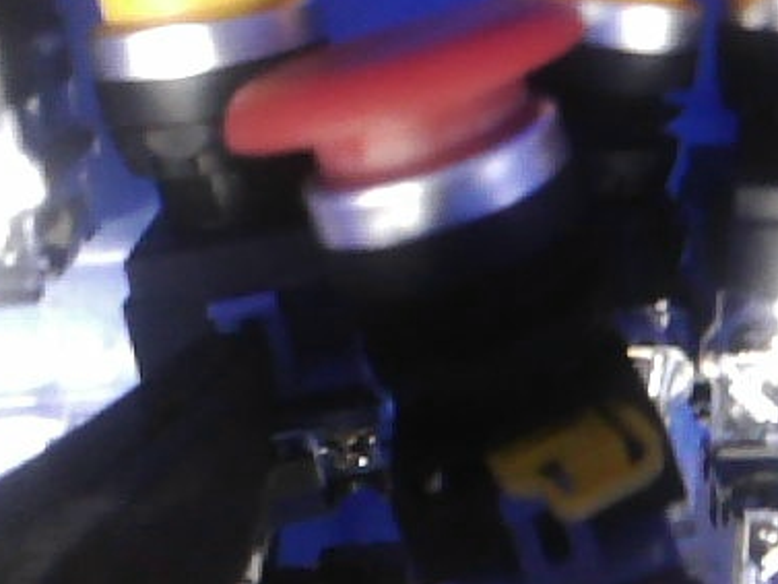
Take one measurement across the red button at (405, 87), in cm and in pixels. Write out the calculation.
Real size ≈ 1.4 cm
Edges: (389, 31), (429, 170)
Size in pixels = √((429 - 389)² + (170 - 31)²) = 145 px
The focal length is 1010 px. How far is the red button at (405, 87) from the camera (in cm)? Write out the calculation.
Depth = focal length · real size / size in pixels = 1010 · 1.4 / 145 = 9.8 cm
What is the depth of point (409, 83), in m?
0.092
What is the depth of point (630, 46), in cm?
11.7
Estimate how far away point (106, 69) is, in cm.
11.2
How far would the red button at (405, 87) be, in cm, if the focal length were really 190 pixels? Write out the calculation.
Depth = focal length · real size / size in pixels = 190 · 1.4 / 145 = 1.8 cm
